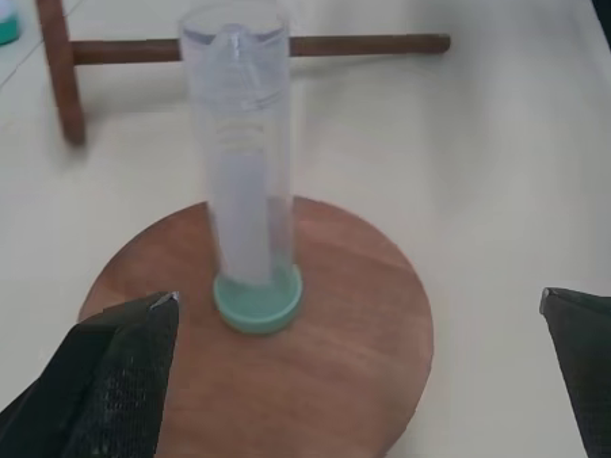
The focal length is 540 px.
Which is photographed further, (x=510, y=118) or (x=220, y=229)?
(x=510, y=118)

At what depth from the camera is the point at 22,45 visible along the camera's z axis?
38.2 cm

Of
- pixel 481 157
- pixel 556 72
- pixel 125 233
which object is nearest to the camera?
pixel 125 233

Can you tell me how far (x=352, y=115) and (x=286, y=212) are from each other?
16.1 cm

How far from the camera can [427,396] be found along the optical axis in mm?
202

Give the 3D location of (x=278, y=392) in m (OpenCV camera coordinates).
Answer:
(-0.010, 0.059, 0.192)

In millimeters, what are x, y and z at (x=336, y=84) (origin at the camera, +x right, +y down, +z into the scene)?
(20, -91, 344)

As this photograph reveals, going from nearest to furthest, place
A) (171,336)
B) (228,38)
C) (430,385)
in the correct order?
(171,336) → (228,38) → (430,385)

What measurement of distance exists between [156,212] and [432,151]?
152 millimetres

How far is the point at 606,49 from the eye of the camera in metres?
0.38

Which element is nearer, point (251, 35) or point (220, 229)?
point (251, 35)

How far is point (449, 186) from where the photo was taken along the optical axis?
28.1 cm

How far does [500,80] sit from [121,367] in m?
0.34

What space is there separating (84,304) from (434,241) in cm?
15.8

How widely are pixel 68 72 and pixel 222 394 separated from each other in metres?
0.17

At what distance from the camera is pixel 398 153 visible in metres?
0.30

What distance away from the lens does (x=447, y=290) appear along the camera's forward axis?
0.24 meters

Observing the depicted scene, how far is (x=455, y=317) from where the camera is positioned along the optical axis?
227mm

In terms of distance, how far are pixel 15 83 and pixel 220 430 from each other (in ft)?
0.92

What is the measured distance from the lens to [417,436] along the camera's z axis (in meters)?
0.19

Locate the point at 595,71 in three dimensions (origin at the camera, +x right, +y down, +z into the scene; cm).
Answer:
(19.4, -10.6, 35.8)

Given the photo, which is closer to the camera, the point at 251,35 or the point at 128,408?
the point at 128,408

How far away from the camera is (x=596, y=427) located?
8.2cm
